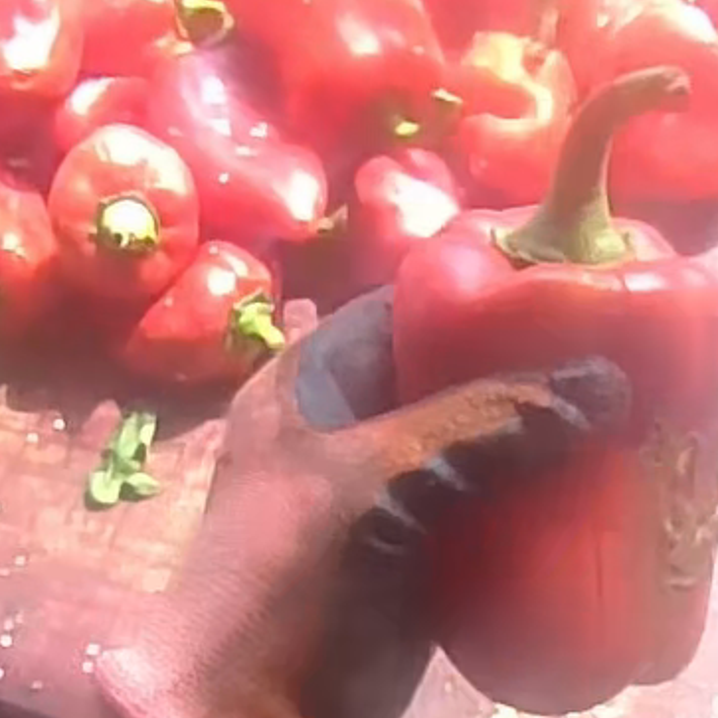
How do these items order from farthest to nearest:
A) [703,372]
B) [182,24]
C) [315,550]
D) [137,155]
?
[182,24] → [137,155] → [703,372] → [315,550]

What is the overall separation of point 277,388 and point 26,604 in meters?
0.275

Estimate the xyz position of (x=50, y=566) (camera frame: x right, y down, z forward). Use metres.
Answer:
(-0.137, 0.093, 0.545)

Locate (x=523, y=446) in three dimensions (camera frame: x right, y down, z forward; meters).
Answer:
(0.037, 0.020, 0.275)

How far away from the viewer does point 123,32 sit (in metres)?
0.674

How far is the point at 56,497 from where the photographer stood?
567mm

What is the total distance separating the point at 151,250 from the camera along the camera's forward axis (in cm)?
57.8

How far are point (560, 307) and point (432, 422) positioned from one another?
40 mm

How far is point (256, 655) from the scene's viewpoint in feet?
0.878

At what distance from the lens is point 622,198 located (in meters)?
0.577

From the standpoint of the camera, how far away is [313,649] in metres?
0.272

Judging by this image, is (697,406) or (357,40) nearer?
(697,406)

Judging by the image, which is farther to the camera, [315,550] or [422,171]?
[422,171]

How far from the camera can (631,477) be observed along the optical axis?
11.52 inches

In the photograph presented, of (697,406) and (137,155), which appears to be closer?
(697,406)

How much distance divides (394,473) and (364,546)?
0.057 ft

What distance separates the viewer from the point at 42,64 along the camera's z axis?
0.622 m

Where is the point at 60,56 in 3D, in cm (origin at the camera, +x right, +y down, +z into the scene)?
(-14.9, -15.0, 63.0)

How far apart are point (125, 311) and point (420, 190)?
0.495 ft

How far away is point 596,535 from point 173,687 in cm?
10.6

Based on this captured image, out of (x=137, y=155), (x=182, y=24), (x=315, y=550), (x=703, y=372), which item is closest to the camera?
(x=315, y=550)

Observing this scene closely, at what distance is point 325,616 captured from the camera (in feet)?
0.889

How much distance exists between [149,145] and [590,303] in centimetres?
34.5
